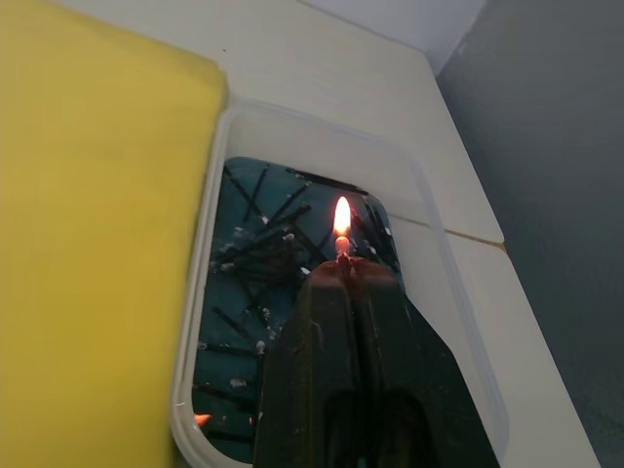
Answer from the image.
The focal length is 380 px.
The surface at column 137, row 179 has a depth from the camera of 23.7 centimeters.
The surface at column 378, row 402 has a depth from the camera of 6.0 centimeters.
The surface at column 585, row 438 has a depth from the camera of 27.4 centimeters.
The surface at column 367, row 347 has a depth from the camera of 6.6 centimeters.
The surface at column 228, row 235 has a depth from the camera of 23.2 centimeters.
